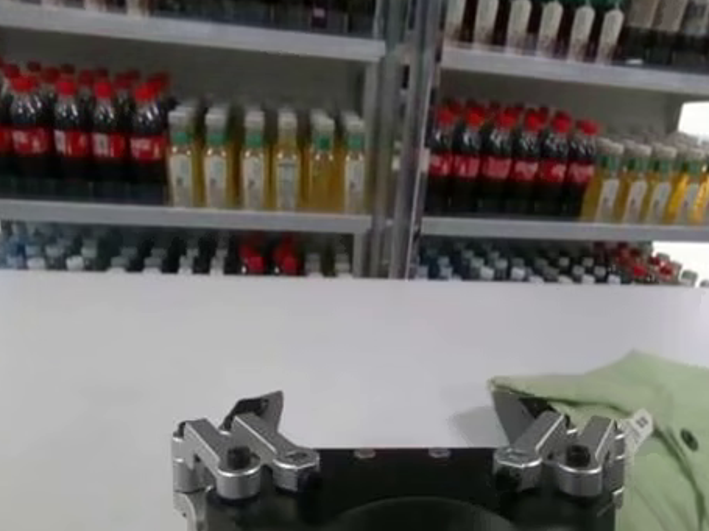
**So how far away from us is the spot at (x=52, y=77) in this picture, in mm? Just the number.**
1132

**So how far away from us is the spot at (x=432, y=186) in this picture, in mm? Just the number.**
1161

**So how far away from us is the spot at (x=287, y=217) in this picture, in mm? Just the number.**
1105

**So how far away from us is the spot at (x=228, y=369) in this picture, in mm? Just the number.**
426

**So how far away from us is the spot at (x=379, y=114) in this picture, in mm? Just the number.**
1068

